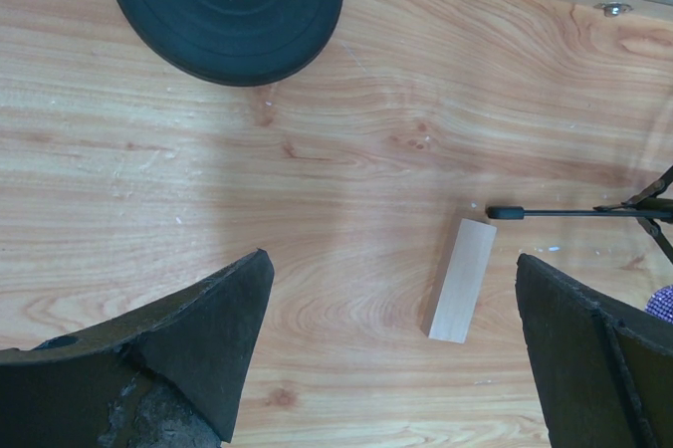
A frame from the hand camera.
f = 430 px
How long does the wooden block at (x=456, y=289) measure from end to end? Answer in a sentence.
From one end to the other, the wooden block at (x=456, y=289) is roughly 7 centimeters.
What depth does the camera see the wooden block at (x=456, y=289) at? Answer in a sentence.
The distance between the lens and the wooden block at (x=456, y=289) is 26 centimeters.
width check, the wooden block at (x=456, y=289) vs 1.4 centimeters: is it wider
Yep
